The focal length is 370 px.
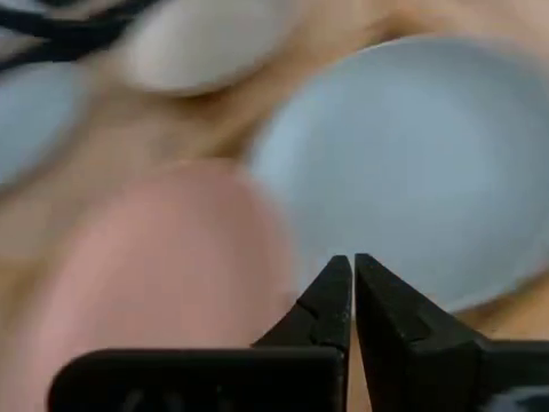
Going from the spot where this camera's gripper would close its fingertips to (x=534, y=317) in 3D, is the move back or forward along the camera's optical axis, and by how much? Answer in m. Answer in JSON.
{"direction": "forward", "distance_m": 0.047}

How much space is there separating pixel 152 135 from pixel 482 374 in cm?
36.5

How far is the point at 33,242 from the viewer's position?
346 millimetres

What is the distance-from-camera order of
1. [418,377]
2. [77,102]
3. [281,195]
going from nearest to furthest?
[418,377] → [281,195] → [77,102]

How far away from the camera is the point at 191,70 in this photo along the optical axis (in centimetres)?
39.0

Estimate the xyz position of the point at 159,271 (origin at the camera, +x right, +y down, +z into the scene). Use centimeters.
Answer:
(-7.7, 4.4, 26.2)

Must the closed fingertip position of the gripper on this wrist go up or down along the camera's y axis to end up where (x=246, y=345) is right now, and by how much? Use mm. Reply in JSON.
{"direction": "down", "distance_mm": 57}

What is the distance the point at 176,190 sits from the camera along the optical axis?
0.267 m

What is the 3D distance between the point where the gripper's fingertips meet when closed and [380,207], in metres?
0.124

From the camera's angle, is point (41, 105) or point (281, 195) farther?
point (41, 105)

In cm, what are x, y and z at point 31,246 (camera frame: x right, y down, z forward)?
(-20.7, 3.5, 34.3)

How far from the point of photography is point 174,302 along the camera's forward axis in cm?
24.5

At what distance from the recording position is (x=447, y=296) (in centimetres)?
17.1

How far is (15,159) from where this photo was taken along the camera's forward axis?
42.6cm

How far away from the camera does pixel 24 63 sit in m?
0.539

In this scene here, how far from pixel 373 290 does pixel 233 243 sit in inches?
6.54

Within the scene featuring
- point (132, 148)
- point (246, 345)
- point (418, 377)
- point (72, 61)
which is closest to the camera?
point (418, 377)

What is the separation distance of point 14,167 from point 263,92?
0.852ft

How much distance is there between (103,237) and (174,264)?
0.056 m

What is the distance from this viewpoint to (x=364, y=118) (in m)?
0.257

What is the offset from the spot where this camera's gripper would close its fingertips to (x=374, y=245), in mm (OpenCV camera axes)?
(35, 4, 103)

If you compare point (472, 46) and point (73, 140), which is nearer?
point (472, 46)

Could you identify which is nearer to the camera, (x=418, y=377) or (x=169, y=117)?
(x=418, y=377)

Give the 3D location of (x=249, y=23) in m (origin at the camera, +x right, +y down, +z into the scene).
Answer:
(-0.025, -0.196, 0.406)

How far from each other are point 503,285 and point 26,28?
1.888ft

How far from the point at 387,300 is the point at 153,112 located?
1.175 ft

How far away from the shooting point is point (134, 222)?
276 mm
